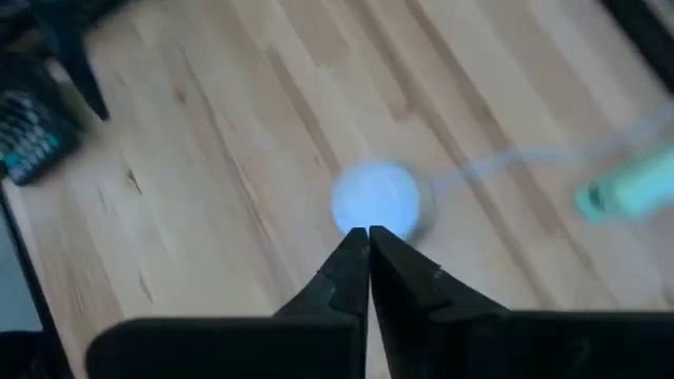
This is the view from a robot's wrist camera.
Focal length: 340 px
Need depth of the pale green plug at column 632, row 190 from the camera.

0.272 m from the camera.

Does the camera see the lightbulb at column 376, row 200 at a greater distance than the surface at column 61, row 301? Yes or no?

no

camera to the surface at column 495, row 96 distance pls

The camera is 0.346 m from the surface at column 495, row 96.

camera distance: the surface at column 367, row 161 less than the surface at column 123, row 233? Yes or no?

yes

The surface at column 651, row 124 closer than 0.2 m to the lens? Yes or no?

no

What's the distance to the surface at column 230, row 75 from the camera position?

Close to 0.411 m.

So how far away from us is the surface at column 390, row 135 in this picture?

The camera is 0.366 m from the surface at column 390, row 135.

